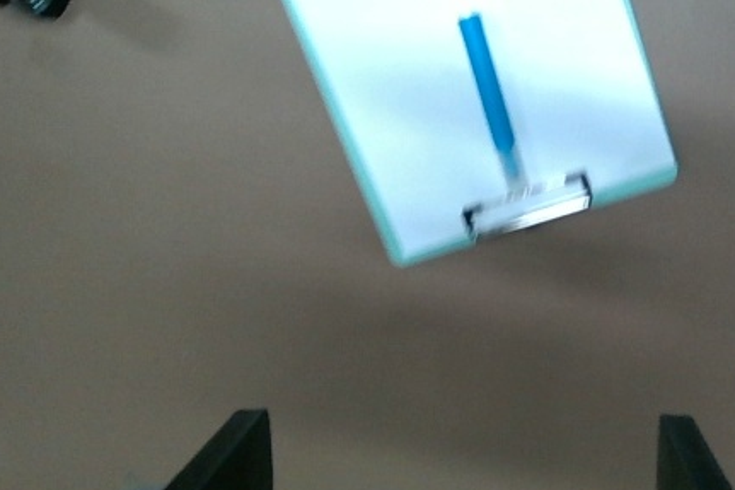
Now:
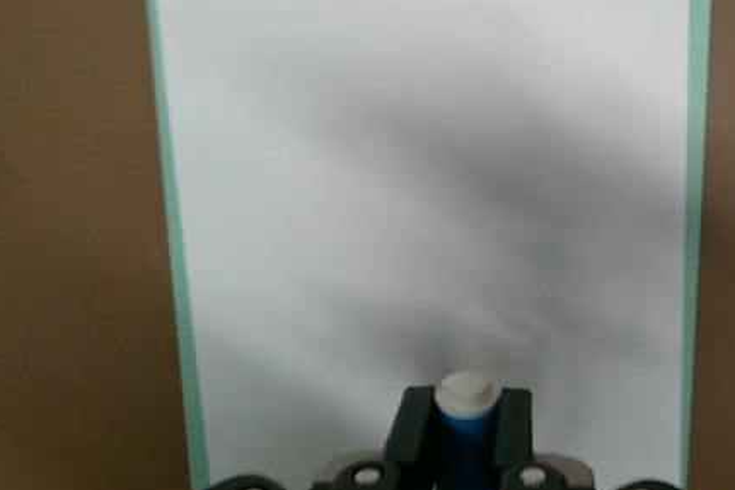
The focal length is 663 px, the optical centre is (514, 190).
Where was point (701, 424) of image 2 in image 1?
[644, 21]
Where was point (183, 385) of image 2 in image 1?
[334, 117]
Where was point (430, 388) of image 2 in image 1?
on the gripper
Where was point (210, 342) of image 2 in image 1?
[341, 83]
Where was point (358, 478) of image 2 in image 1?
on the gripper
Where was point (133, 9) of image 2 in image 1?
out of view
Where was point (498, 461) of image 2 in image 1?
on the gripper
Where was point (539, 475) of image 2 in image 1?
on the gripper
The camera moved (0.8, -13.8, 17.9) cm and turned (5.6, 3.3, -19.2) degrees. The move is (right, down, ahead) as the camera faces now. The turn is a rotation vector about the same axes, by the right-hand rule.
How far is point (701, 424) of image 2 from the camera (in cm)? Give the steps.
Same point in image 1: (644, 21)
Lens distortion: small
With the camera's turn undone = (644, 21) rotated by (-5.6, -3.3, 19.2) degrees = (640, 133)
Shift in y = 133 - 424 = -291 px
Pixels from centre = 133 - 190 = -57 px
Depth = (focal length · move down - pixels from centre · move ahead) / shift = (663 · (-13.8) - (-57) · 17.9) / (-291) = (-9149.4 - (-1020.3)) / (-291) = -8129.1 / (-291) = 27.9 cm
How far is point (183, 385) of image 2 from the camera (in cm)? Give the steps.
Same point in image 1: (334, 117)
Lens distortion: small
With the camera's turn undone = (334, 117) rotated by (-5.6, -3.3, 19.2) degrees = (319, 119)
Shift in y = 119 - 385 = -266 px
Pixels from centre = 119 - 190 = -71 px
Depth = (focal length · move down - pixels from centre · move ahead) / shift = (663 · (-13.8) - (-71) · 17.9) / (-266) = (-9149.4 - (-1270.9)) / (-266) = -7878.5 / (-266) = 29.6 cm
